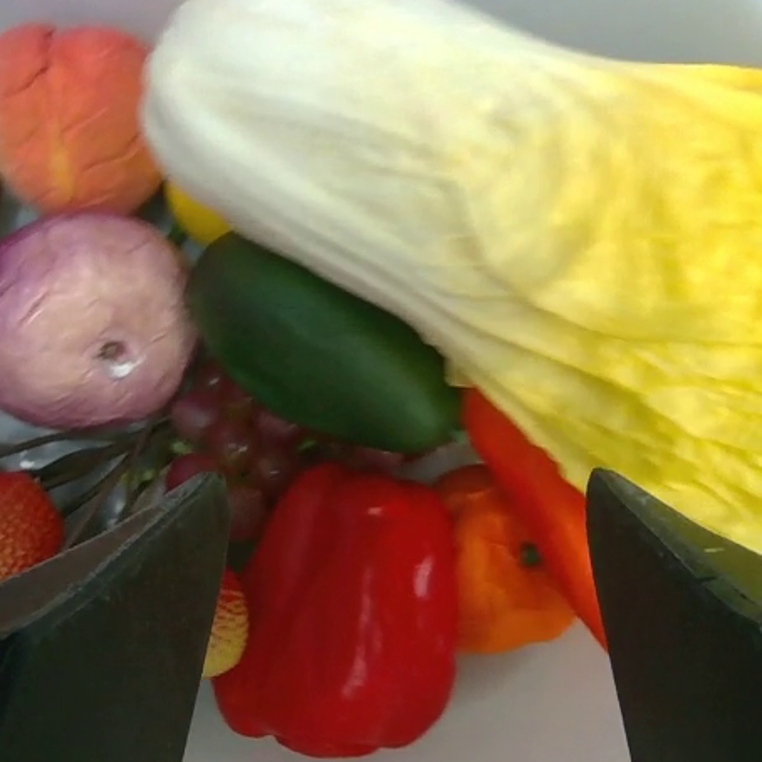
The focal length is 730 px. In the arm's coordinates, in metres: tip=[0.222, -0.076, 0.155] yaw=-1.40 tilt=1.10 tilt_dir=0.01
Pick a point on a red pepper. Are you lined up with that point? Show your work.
Red pepper: at (336, 687)
Going straight down, the gripper lands at: (331, 507)
Offset right in the image ~ 0.000 m
Offset up in the image ~ -0.052 m
Image right, in the arm's axes = (cos(yaw), sin(yaw)) = (cos(-1.40), sin(-1.40)) = (0.170, -0.985)
Image up, in the arm's axes = (-sin(yaw), cos(yaw)) = (0.985, 0.170)
Move = offset right * image right + offset up * image up = 0.000 * (0.170, -0.985) + (-0.052) * (0.985, 0.170) = (-0.051, -0.009) m
Goal = tip + move = (0.222, -0.076) + (-0.051, -0.009) = (0.171, -0.085) m
Length of the move = sqrt((-0.051)**2 + (-0.009)**2) = 0.052 m
Lined up (within 0.02 m)? 0.052 >= 0.02, so no
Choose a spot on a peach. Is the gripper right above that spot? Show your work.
Peach: at (59, 86)
Going straight down, the gripper lands at: (331, 507)
Offset right in the image ~ -0.087 m
Offset up in the image ~ 0.128 m
Image right, in the arm's axes = (cos(yaw), sin(yaw)) = (cos(-1.40), sin(-1.40)) = (0.170, -0.985)
Image up, in the arm's axes = (-sin(yaw), cos(yaw)) = (0.985, 0.170)
Move = offset right * image right + offset up * image up = -0.087 * (0.170, -0.985) + 0.128 * (0.985, 0.170) = (0.111, 0.107) m
Goal = tip + move = (0.222, -0.076) + (0.111, 0.107) = (0.333, 0.031) m
Length of the move = sqrt(0.111**2 + 0.107**2) = 0.154 m
Lined up (within 0.02 m)? 0.154 >= 0.02, so no
